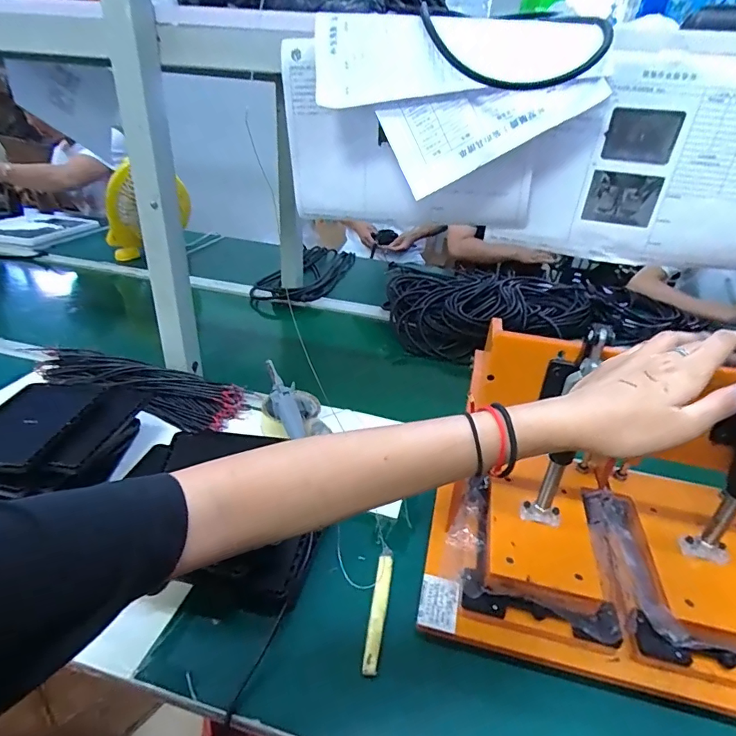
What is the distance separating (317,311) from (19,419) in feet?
2.54

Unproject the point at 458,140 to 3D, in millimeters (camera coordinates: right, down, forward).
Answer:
(94, -236, 483)

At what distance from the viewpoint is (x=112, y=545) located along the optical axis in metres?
0.25

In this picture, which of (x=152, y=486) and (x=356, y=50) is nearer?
(x=152, y=486)

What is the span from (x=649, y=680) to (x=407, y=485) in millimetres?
318

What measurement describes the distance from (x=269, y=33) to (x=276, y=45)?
0.02 m

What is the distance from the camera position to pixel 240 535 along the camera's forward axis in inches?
11.27

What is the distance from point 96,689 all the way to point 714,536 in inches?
39.59

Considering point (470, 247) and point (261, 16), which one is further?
point (470, 247)

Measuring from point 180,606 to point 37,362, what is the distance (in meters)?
0.60

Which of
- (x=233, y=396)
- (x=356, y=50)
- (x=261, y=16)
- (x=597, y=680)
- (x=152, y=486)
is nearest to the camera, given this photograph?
(x=152, y=486)

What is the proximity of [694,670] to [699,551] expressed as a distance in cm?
11.2

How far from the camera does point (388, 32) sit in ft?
1.61

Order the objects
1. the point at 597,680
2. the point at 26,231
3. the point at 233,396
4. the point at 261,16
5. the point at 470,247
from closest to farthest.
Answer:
the point at 597,680 → the point at 261,16 → the point at 233,396 → the point at 26,231 → the point at 470,247

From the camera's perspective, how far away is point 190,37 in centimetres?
57.7

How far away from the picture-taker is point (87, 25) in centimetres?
58.5

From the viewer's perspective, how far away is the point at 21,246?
137.8cm

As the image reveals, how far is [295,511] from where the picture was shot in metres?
0.30

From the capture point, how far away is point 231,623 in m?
0.45

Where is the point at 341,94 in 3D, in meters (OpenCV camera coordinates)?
(-0.029, -0.296, 0.503)

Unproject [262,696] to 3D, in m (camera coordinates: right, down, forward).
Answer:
(-0.090, 0.278, 0.394)

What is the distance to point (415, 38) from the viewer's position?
1.615 ft

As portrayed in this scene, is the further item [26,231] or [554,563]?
[26,231]
